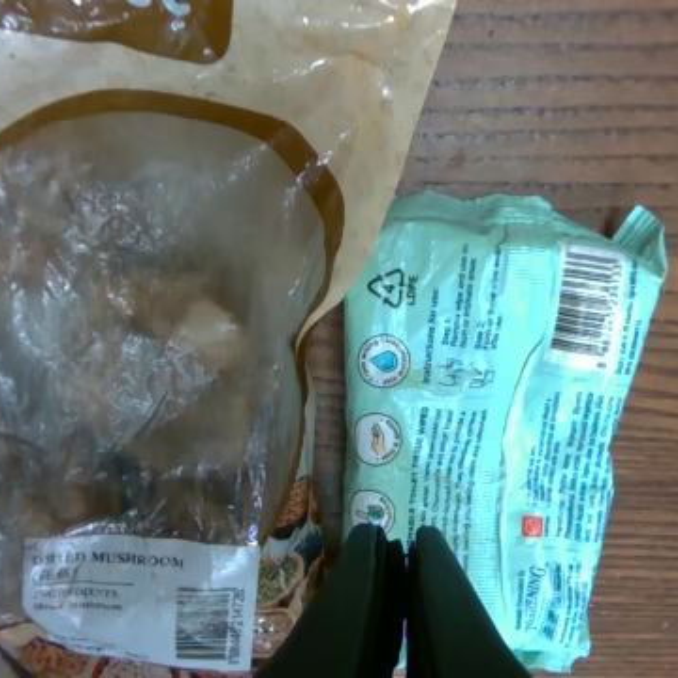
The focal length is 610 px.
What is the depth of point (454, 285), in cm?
14.5
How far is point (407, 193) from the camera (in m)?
0.16
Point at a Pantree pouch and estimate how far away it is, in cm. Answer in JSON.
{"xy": [95, 170], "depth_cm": 11.9}
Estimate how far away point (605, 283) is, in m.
0.14
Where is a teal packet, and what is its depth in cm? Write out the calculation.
Position in the image: (500, 302)
Opposite edges: (346, 388), (608, 442)
Size in the image = √((608 − 346)² + (442 − 388)²) = 268 px
Real size ≈ 6.5 cm
Distance = focal length × real size / size in the image = 610 × 6.5 / 268 = 14.8 cm
